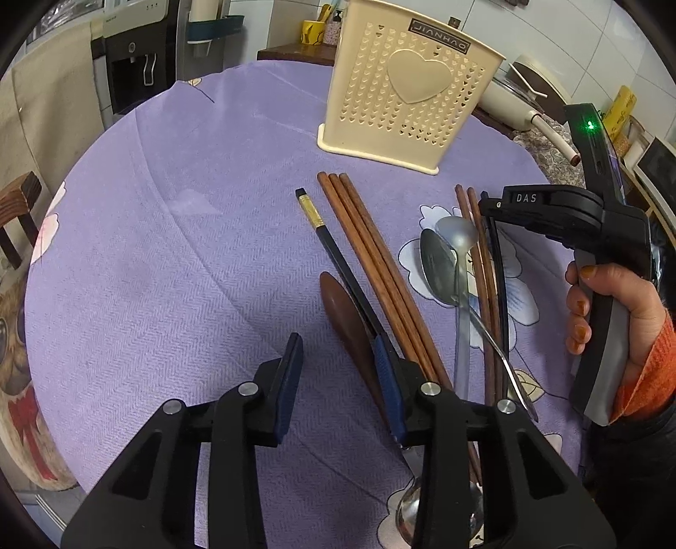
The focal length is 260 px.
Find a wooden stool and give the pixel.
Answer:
(21, 210)

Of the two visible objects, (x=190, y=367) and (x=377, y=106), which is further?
(x=377, y=106)

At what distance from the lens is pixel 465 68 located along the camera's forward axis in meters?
0.14

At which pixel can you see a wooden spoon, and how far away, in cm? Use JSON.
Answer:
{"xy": [342, 312], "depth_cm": 13.6}

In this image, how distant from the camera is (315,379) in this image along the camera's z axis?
0.12 m

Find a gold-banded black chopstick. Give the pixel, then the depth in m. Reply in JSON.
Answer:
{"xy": [333, 249], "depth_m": 0.161}

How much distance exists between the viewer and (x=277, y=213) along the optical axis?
173 millimetres

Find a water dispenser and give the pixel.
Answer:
(130, 63)

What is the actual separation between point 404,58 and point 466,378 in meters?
0.23

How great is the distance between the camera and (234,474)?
0.04 meters

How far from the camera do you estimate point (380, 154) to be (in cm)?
23.6

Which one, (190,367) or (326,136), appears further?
(326,136)

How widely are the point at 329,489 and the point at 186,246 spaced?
0.521 ft

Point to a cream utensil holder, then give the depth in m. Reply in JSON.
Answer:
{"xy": [405, 97], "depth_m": 0.180}

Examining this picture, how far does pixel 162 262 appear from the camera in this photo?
133mm

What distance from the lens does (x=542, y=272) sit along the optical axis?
0.678ft

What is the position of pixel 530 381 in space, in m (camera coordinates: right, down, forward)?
(0.140, 0.079, 0.139)

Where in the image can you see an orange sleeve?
(649, 374)

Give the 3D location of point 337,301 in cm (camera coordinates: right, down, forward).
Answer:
(0.0, 1.5, 13.9)

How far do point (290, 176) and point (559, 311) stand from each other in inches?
10.95

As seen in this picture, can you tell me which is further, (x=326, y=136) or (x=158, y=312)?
(x=326, y=136)

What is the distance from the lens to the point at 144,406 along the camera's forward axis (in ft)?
0.29

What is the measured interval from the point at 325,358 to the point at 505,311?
139mm
